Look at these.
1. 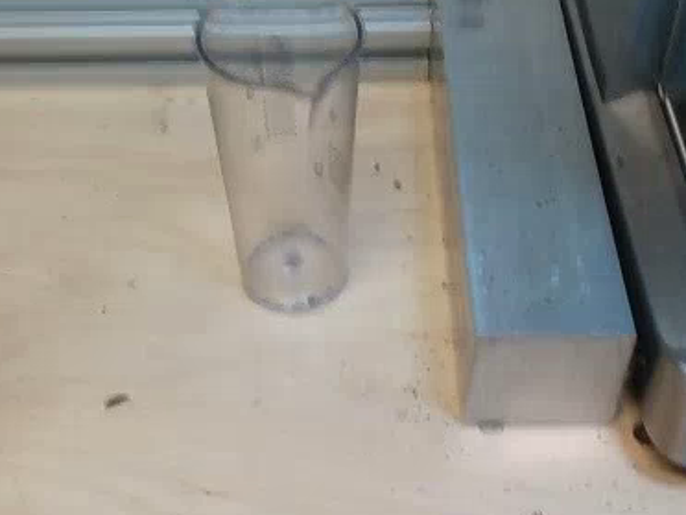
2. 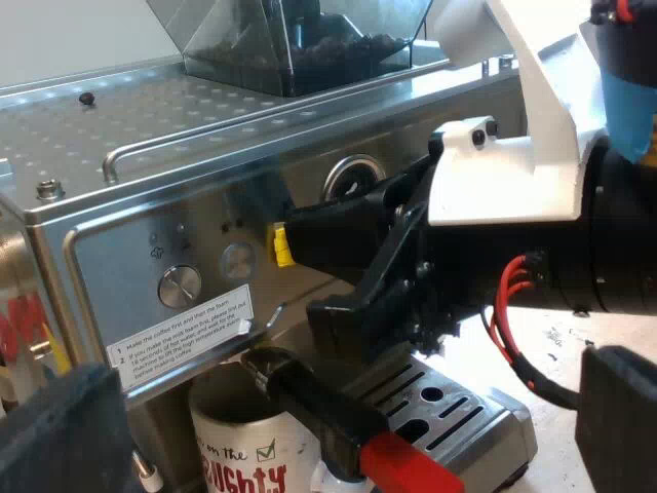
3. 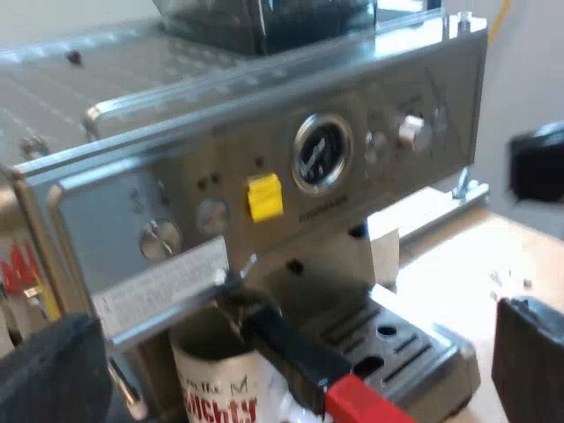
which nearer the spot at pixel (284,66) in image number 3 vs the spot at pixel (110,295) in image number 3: the spot at pixel (110,295) in image number 3
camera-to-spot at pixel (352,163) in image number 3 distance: 30.9 cm
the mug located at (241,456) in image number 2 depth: 37.9 cm
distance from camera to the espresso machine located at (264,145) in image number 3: 26.3 cm
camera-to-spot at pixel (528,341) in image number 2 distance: 67.1 cm
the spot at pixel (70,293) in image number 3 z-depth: 22.8 cm
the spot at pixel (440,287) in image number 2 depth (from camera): 25.6 cm
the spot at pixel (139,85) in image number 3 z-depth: 28.6 cm
